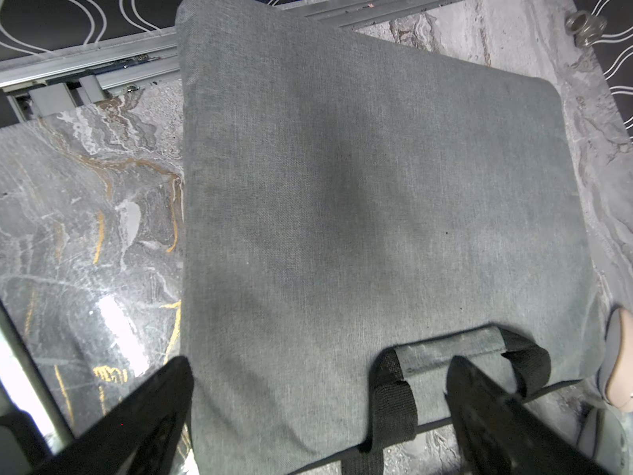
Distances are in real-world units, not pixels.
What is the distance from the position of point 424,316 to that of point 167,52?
284 millimetres

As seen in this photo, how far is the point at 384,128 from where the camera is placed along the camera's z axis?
0.687ft

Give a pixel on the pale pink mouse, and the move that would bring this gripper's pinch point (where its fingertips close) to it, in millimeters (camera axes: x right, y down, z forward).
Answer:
(624, 361), offset (382, 97, 229)

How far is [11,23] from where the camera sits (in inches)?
7.05

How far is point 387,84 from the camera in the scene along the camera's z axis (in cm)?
21.7

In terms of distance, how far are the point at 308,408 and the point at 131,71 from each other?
267 mm

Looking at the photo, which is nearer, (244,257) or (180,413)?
(180,413)

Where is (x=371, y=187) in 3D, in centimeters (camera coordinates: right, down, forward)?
(4.2, -3.5, 19.9)

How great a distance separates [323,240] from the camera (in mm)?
182

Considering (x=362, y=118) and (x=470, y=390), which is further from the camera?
(x=362, y=118)

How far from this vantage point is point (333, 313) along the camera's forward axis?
178mm

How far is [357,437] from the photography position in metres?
0.181

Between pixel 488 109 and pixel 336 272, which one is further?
pixel 488 109

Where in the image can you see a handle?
(450, 348)

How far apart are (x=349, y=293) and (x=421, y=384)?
8.6cm

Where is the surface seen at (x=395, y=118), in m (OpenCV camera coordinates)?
(0.065, -0.091, 0.214)

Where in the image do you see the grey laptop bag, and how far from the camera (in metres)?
(356, 205), 0.193 metres

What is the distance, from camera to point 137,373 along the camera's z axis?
175mm

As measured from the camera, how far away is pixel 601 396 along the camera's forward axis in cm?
31.0

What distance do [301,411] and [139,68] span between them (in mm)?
265
